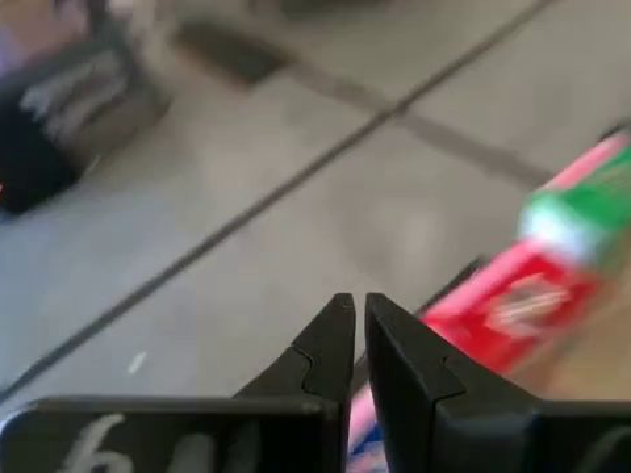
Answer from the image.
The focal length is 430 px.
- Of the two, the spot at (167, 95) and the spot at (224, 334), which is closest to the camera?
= spot at (224, 334)
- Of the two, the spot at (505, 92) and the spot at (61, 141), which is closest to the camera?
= spot at (505, 92)
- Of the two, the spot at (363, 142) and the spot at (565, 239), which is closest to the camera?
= spot at (565, 239)
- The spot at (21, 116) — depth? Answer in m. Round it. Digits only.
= 2.1
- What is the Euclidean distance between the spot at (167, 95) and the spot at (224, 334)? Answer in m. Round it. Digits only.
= 1.9
